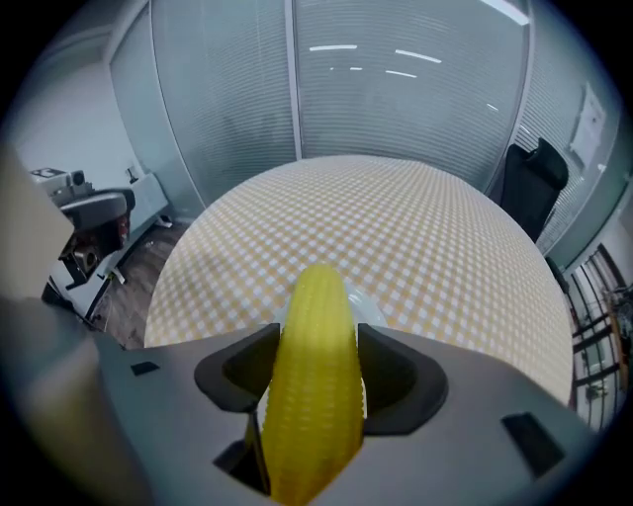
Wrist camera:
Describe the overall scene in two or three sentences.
A gripper with dark jaws holds a yellow corn cob in front of a table covered with a checkered cloth. Behind the table are glass partition panels with fine horizontal lines and reflections of ceiling lights. A black chair stands to the right, and some equipment sits beside a white surface on the left.
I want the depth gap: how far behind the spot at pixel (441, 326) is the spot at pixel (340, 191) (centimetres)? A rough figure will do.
Approximately 20 cm
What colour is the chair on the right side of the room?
Black
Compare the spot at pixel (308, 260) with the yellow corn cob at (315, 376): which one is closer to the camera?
The yellow corn cob at (315, 376)
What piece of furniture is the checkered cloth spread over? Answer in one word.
Table
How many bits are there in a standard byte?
Eight bits
